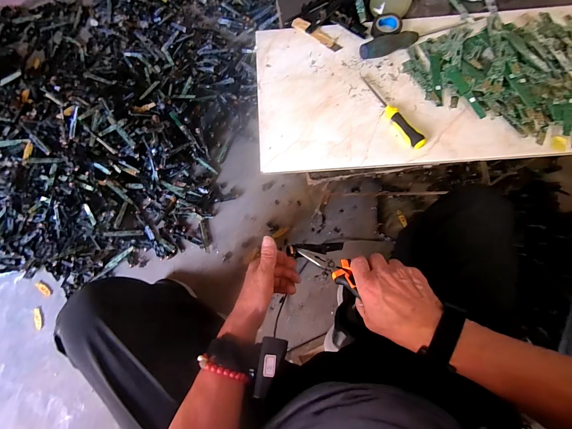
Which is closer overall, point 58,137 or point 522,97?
point 522,97

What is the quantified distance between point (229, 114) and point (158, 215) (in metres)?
0.403

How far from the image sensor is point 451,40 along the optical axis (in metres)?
0.502

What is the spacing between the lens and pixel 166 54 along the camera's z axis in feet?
3.242

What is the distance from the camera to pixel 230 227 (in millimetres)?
872

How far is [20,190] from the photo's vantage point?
0.765 meters

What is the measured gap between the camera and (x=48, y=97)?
0.768 m

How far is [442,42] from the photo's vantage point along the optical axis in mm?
506

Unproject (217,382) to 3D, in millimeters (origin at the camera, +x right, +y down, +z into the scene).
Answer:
(-80, 195, 338)

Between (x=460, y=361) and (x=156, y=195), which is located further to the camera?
(x=156, y=195)

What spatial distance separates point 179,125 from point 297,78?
0.505 meters

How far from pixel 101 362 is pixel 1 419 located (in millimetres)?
720

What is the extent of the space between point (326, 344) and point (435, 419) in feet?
1.245

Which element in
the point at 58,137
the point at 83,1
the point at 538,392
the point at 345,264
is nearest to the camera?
the point at 538,392

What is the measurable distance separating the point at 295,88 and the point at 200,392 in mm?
460

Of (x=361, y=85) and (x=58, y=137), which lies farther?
(x=58, y=137)

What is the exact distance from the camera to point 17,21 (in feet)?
3.254

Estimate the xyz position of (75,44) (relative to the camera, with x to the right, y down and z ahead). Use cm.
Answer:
(-76.3, -61.5, 100.3)

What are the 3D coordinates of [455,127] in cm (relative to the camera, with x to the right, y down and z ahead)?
(26.9, -14.0, 47.0)

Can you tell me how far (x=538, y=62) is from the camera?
451mm

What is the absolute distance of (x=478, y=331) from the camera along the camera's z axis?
301mm

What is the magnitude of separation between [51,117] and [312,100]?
0.729 m

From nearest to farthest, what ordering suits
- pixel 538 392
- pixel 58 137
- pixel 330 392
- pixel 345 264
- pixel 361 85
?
pixel 538 392 < pixel 330 392 < pixel 345 264 < pixel 361 85 < pixel 58 137
